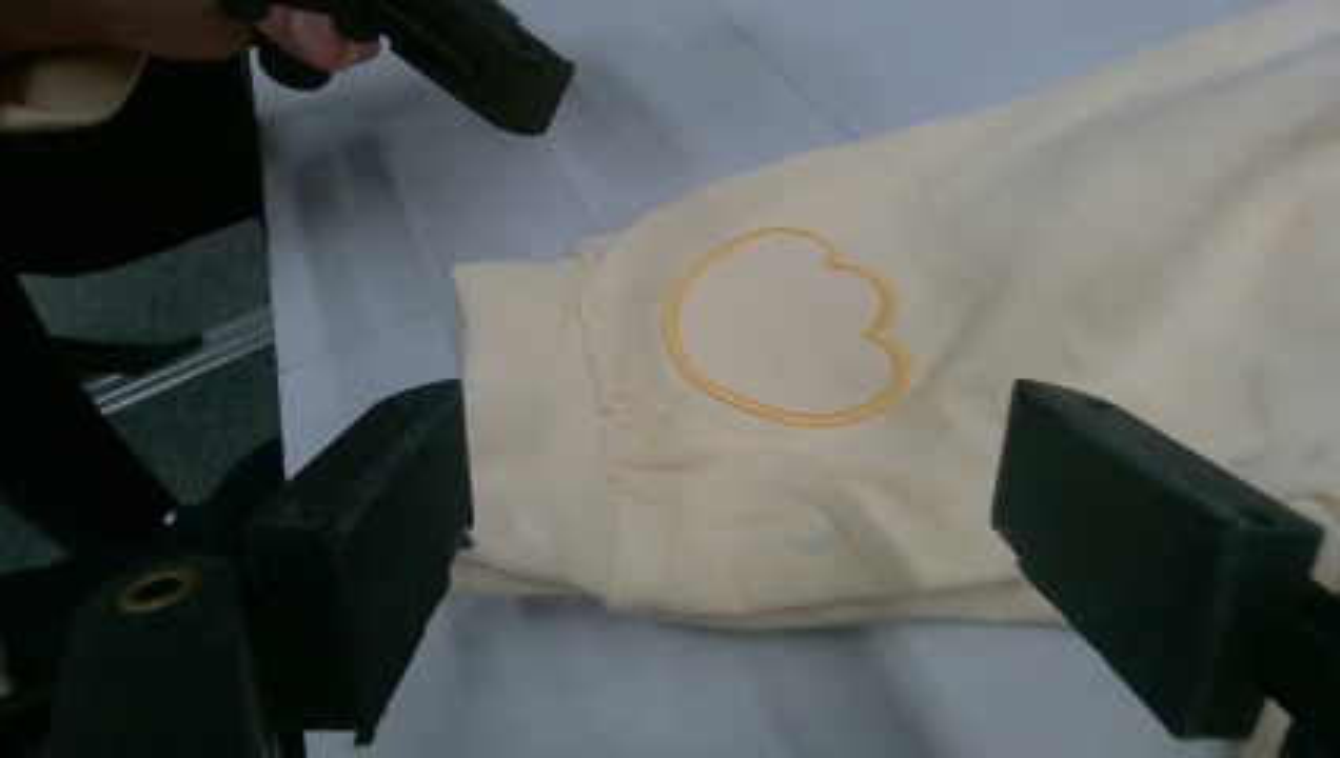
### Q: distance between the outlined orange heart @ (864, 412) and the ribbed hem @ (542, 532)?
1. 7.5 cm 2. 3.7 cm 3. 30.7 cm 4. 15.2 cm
1

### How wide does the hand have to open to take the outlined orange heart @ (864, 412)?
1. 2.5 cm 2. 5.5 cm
2

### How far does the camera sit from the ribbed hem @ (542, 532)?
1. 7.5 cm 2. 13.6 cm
2

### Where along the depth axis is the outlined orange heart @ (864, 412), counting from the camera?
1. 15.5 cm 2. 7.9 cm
1

